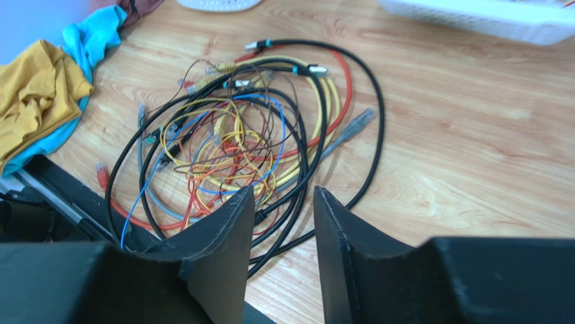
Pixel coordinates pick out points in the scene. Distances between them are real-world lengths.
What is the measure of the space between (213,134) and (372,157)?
0.688ft

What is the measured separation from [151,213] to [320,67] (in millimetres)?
294

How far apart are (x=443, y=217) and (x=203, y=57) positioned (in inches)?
16.02

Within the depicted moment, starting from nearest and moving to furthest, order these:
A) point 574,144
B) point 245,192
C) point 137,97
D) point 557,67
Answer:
point 245,192, point 574,144, point 557,67, point 137,97

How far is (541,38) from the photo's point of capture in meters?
0.281

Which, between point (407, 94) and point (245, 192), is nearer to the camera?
point (245, 192)

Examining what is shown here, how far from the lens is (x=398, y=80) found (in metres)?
0.343

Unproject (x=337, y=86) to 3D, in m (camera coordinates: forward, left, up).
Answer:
(0.364, -0.068, 0.093)

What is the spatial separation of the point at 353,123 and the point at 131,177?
1.056ft

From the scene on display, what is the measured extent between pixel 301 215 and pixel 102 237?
11.25 inches

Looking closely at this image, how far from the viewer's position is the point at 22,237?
381 millimetres

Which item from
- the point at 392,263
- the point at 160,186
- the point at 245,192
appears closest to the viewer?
the point at 392,263

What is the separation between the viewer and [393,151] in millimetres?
314

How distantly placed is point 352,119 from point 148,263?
0.321 metres

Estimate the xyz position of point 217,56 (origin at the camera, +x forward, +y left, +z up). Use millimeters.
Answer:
(457, 105, 166)

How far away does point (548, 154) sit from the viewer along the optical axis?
26.7 cm

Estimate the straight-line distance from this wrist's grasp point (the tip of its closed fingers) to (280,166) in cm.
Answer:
20.1

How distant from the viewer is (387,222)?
0.289m

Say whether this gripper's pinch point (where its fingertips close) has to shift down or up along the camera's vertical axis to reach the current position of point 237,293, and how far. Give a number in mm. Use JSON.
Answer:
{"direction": "down", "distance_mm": 28}

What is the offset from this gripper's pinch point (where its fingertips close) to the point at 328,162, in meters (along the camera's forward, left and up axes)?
(0.182, -0.051, 0.016)

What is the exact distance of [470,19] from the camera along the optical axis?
29.8 centimetres

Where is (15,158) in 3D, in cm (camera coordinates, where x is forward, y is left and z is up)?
(47.7, 44.6, 0.5)

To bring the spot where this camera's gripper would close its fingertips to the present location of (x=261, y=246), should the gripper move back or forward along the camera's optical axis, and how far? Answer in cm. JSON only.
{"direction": "forward", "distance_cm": 17.1}

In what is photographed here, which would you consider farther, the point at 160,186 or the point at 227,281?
the point at 160,186

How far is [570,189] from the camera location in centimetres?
25.2

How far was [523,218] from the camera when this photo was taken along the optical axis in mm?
255

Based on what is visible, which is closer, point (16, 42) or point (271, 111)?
point (271, 111)
